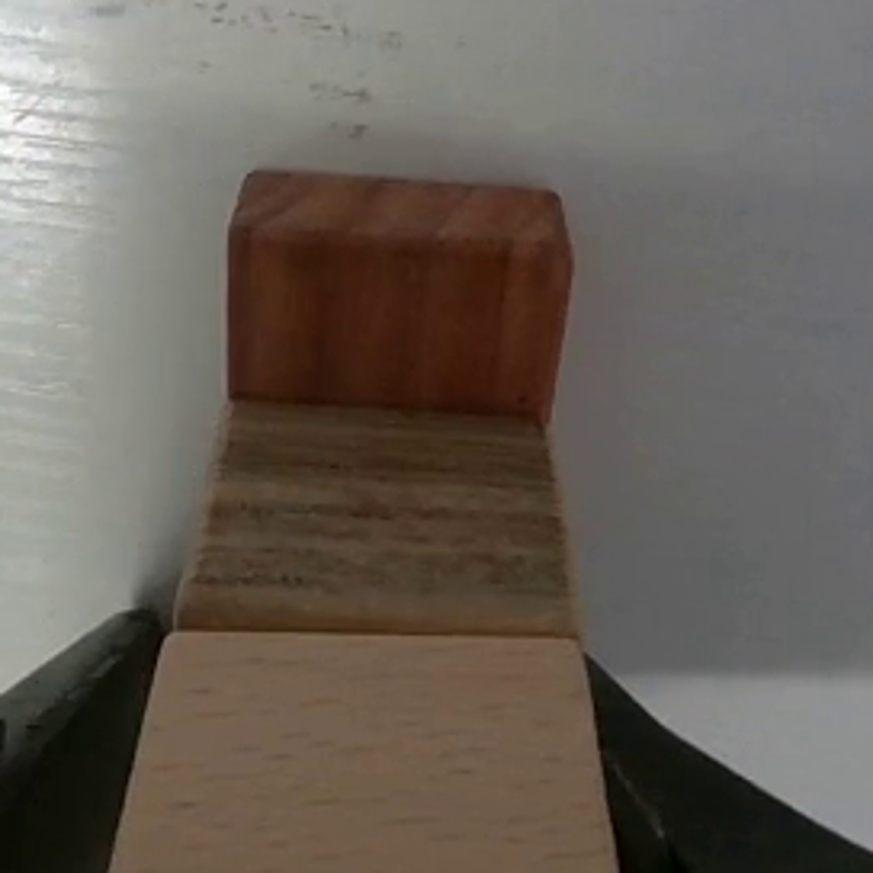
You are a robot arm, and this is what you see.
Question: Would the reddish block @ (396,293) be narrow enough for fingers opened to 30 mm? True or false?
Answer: True

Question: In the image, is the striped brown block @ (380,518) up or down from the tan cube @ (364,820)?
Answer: up

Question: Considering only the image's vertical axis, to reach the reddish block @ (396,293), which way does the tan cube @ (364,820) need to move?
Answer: up

